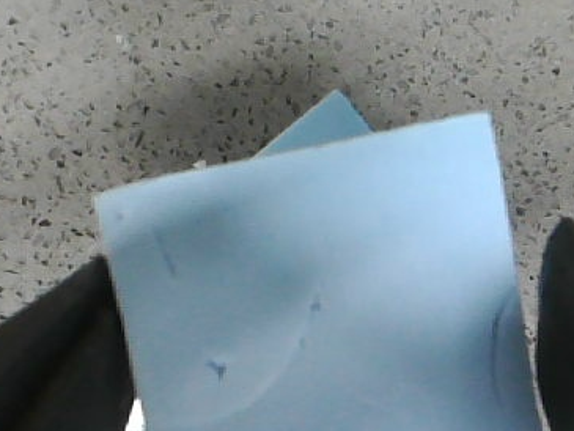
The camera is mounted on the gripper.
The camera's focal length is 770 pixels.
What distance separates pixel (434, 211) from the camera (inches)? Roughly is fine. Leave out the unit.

4

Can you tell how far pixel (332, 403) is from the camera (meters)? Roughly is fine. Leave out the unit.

0.11

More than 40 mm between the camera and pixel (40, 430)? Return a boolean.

true

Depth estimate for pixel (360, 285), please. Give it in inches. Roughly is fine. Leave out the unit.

4

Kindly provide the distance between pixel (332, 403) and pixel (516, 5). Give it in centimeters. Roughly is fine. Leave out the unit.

16

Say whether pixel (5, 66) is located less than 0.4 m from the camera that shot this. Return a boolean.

true

